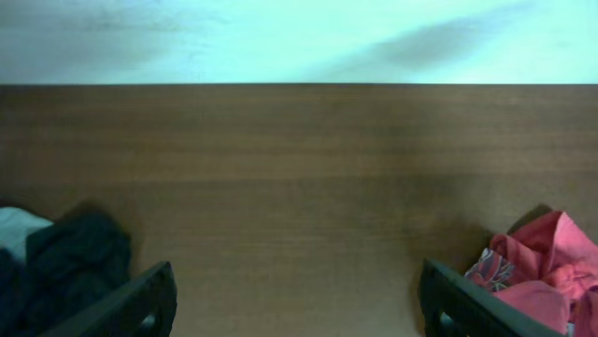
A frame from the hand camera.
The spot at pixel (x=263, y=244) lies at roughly 402 mm from the camera.
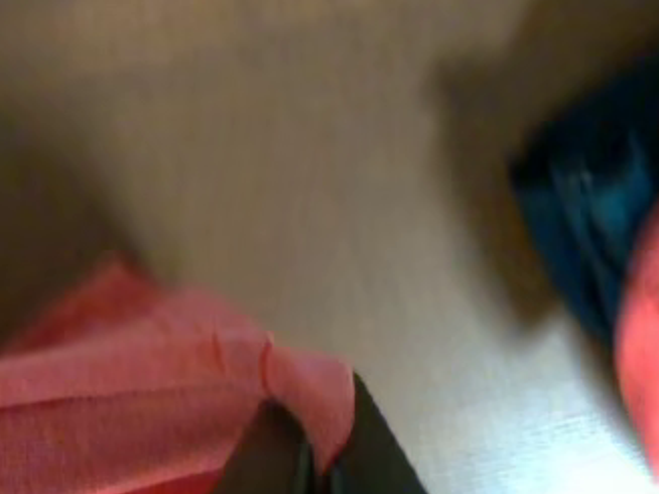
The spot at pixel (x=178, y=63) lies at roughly 286 mm from the camera.
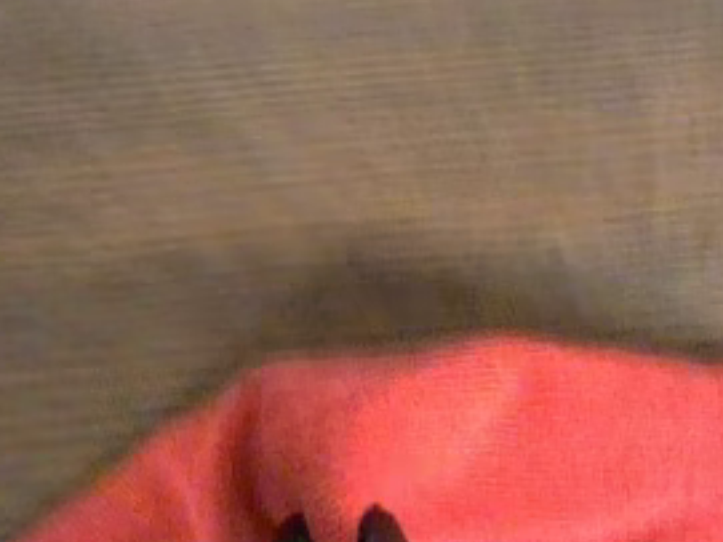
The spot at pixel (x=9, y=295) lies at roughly 126 mm from the camera.
